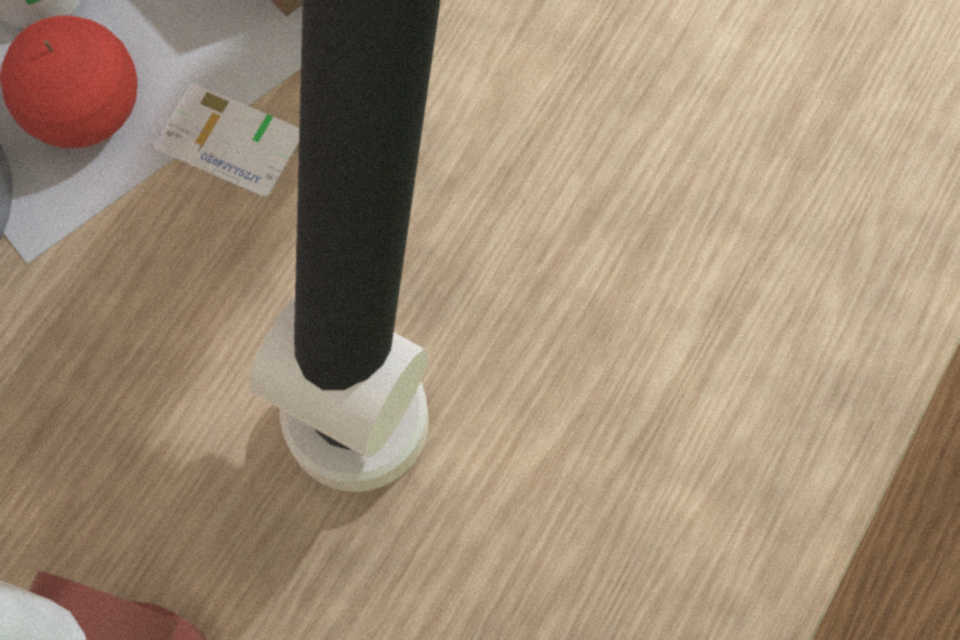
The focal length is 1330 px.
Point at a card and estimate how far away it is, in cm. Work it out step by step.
Pixel: (228, 139)
Opposite edges: (172, 114), (285, 163)
Apparent span = √((285 - 172)² + (163 - 114)²) = 123 px
Real span ≈ 8.4 cm
Depth = focal length × real span / apparent span = 1330 × 8.4 / 123 = 90.8 cm
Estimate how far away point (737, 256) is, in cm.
85.3
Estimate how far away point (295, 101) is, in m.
0.89
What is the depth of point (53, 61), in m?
0.81
